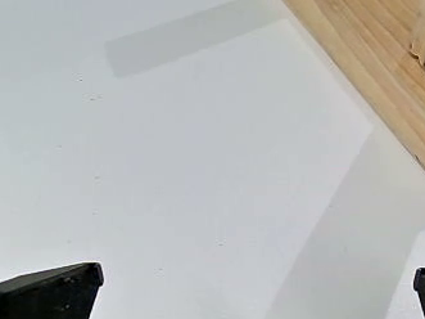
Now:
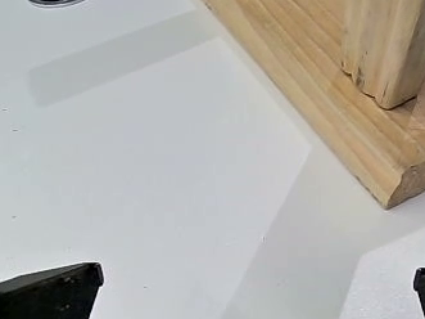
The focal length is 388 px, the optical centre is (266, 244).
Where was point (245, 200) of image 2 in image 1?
[307, 173]
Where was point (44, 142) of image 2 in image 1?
[117, 111]
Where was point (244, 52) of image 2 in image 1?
[306, 34]
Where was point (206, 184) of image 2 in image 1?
[269, 157]
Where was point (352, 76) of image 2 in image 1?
[419, 58]
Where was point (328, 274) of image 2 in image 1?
[386, 246]
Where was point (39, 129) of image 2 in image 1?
[112, 99]
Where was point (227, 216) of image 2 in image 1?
[290, 188]
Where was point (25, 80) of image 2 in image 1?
[98, 53]
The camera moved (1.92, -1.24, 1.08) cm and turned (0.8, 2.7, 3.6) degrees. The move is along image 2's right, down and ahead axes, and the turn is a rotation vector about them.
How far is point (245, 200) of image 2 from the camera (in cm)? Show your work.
In image 1: (307, 173)
Lens distortion: small
Without the rotation = (307, 173) rotated by (-0.8, -2.7, -3.6) degrees = (284, 177)
Disparity in x = 284 - 245 = 39 px
Pixels from centre = 284 - 266 = 18 px
Depth = (focal length * move right - pixels from centre * move ahead) / disparity = (388 * 1.92 - 18 * 1.08) / 39 = (744.96 - 19.44) / 39 = 725.52 / 39 = 18.6 cm
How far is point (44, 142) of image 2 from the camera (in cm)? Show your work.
In image 1: (117, 111)
Lens distortion: small
Without the rotation = (117, 111) rotated by (-0.8, -2.7, -3.6) degrees = (88, 125)
Disparity in x = 88 - 44 = 44 px
Pixels from centre = 88 - 266 = -178 px
Depth = (focal length * move right - pixels from centre * move ahead) / disparity = (388 * 1.92 - (-178) * 1.08) / 44 = (744.96 - (-192.24)) / 44 = 937.2 / 44 = 21.3 cm
